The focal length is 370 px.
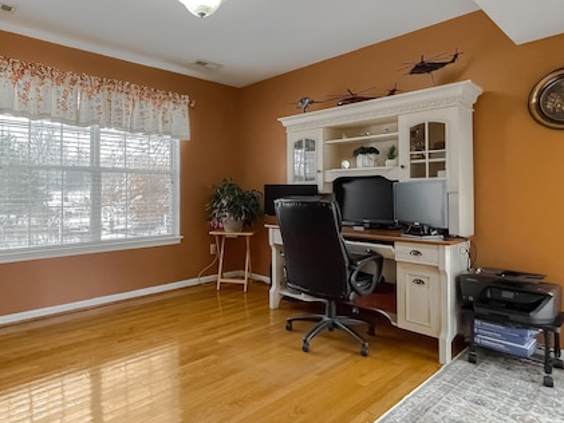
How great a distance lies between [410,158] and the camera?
320 cm

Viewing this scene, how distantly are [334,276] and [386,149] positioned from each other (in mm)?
1505

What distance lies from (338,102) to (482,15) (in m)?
1.37

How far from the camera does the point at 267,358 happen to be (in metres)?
2.61

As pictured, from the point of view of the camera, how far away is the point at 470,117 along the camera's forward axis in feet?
10.1

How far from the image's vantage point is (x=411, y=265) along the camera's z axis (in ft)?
9.34

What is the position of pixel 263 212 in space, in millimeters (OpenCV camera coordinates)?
(-265, -3, 4523)

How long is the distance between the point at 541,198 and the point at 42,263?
4066mm

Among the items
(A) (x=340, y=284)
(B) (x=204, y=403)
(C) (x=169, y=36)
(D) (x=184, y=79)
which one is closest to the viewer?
(B) (x=204, y=403)

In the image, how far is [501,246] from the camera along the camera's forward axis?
3.06 meters

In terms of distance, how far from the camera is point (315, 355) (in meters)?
2.71

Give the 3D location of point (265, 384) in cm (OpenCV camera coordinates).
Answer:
(-12, 102, 226)

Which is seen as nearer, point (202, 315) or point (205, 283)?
point (202, 315)

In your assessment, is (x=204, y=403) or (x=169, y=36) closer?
(x=204, y=403)

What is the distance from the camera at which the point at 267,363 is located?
2535 millimetres

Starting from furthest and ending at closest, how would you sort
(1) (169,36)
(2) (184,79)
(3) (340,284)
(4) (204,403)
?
(2) (184,79) → (1) (169,36) → (3) (340,284) → (4) (204,403)

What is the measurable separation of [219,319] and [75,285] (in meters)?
1.44

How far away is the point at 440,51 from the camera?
3.24m

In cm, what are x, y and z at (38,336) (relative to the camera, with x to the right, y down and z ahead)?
(-193, 99, 271)

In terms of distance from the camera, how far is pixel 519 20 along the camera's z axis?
8.36 ft

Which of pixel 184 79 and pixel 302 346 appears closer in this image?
pixel 302 346

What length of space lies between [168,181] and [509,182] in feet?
10.6

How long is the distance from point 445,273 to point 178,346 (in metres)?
1.94
